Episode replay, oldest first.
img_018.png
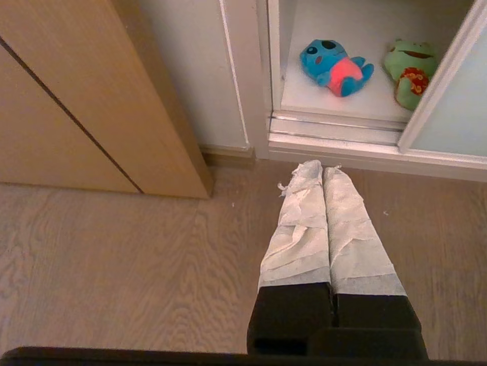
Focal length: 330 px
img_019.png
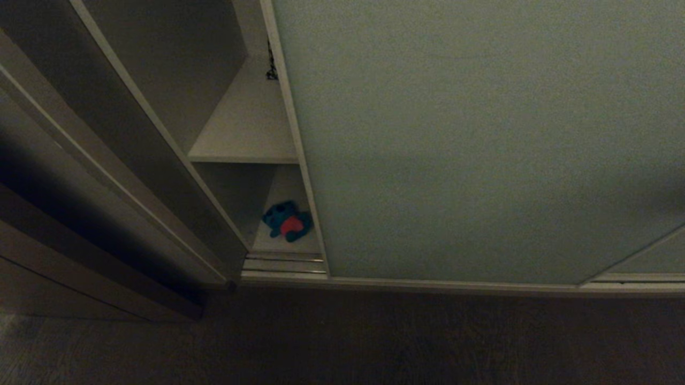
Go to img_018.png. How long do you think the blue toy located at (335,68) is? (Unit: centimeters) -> 16.8
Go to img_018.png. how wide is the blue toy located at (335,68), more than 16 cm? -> No
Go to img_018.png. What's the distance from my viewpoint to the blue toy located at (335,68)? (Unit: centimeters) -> 78.0
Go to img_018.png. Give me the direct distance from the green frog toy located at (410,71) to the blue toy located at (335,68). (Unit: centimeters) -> 18.1
